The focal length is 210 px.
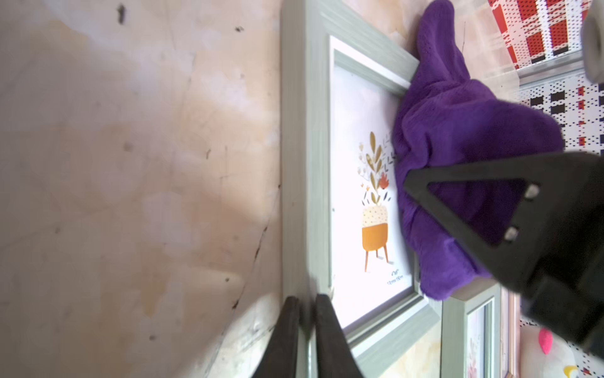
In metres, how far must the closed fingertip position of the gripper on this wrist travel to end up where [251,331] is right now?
0.028

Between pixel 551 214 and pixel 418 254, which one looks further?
pixel 418 254

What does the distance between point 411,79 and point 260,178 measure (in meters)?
0.142

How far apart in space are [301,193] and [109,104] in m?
0.076

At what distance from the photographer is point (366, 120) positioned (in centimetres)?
14.5

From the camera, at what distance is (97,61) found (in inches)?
2.68

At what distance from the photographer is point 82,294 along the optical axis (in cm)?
6.6

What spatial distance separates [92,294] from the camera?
67mm

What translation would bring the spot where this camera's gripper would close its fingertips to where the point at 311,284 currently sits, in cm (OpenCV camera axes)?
(0.4, -0.8, 0.3)

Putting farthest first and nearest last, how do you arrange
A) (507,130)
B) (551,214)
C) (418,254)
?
(418,254) > (507,130) > (551,214)

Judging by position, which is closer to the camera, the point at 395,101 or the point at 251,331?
the point at 251,331

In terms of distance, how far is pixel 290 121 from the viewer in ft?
0.345

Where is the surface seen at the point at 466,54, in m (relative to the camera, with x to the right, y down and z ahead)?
(0.219, -0.166, 0.283)

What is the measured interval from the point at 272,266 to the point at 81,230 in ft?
0.234

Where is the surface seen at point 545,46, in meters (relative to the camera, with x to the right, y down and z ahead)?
(0.552, -0.299, 0.479)

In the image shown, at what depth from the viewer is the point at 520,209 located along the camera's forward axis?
0.101 metres

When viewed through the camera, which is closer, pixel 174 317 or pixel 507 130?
pixel 174 317

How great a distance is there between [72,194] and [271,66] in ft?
0.294

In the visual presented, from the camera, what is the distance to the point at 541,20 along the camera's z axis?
431 millimetres

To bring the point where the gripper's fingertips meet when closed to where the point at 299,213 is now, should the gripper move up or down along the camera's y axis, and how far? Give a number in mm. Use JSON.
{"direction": "up", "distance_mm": 39}

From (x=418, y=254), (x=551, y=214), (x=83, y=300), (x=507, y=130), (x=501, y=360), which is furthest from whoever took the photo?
(x=501, y=360)

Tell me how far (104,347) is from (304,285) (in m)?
0.072

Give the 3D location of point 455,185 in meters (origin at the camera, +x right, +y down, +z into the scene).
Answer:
(0.098, -0.001, 0.136)

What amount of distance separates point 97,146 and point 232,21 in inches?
2.79

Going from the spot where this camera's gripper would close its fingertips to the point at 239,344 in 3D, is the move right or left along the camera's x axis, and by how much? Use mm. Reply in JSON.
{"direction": "left", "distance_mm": 29}

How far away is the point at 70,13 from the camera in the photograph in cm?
6.5

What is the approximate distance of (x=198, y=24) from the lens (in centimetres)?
8.5
